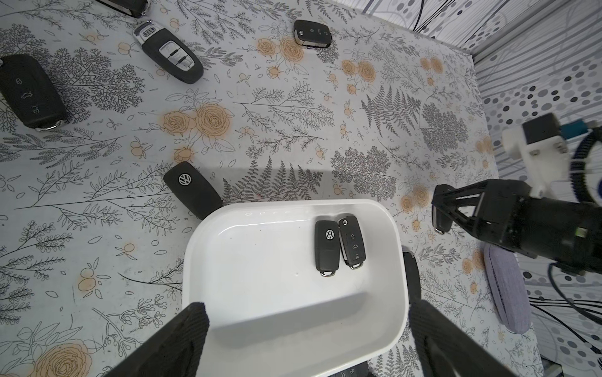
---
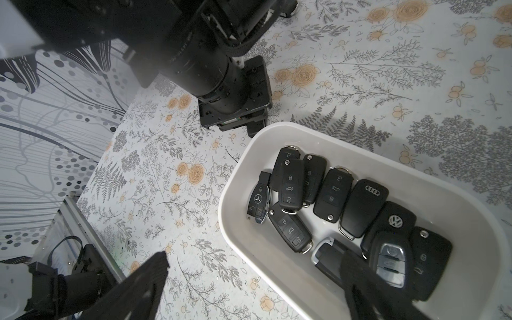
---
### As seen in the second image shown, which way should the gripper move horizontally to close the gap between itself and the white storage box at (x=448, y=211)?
Right

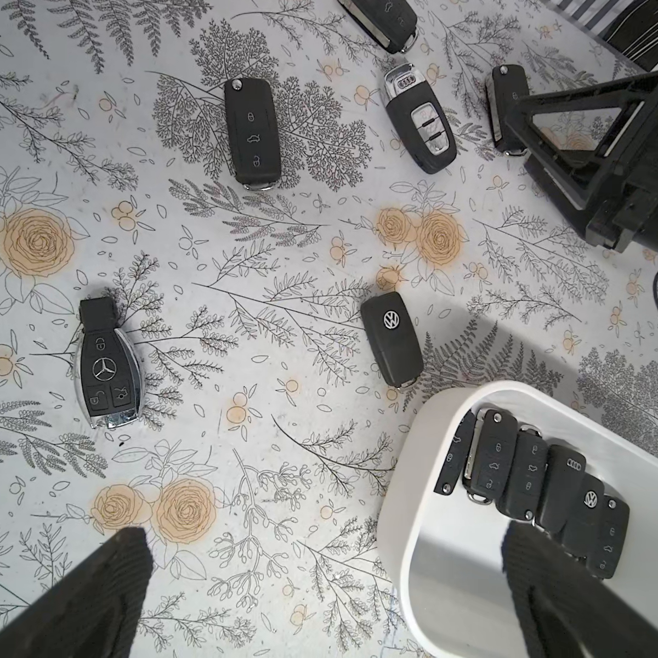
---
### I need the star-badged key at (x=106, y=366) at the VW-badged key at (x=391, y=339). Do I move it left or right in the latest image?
Right

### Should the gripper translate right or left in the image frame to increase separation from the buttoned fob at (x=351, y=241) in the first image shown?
Left

